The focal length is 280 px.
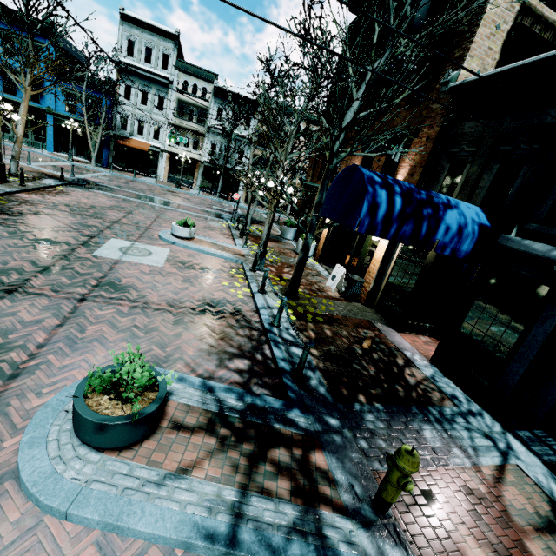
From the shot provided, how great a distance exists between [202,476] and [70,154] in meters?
32.5

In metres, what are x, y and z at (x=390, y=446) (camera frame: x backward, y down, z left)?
(-4.53, 2.75, -1.83)

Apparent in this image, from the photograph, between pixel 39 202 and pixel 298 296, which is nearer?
pixel 298 296

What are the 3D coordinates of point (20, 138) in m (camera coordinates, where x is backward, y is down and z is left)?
(-14.04, -7.04, 13.01)

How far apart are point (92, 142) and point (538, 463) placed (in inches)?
1517

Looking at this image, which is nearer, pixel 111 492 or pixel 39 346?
pixel 111 492

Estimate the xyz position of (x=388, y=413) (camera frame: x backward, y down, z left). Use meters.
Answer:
(-5.30, 2.57, -2.11)

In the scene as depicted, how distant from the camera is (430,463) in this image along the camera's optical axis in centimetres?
444

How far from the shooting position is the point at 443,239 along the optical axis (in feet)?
19.9

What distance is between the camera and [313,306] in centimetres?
921

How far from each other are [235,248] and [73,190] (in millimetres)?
10772

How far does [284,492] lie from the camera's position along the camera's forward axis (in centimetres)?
344

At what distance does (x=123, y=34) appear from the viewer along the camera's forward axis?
88.4 feet

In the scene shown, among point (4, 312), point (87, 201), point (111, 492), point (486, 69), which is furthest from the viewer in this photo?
point (87, 201)

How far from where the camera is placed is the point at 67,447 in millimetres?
3211

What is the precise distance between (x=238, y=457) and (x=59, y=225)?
35.6 ft

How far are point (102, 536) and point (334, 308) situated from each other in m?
7.91

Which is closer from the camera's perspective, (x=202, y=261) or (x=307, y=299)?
(x=307, y=299)

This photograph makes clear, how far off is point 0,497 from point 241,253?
35.2 feet

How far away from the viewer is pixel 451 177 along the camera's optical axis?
8.46 m

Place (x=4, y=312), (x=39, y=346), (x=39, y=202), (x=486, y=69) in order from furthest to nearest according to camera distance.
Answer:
1. (x=39, y=202)
2. (x=486, y=69)
3. (x=4, y=312)
4. (x=39, y=346)

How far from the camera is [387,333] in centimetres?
884

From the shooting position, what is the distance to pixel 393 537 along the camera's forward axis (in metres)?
3.27
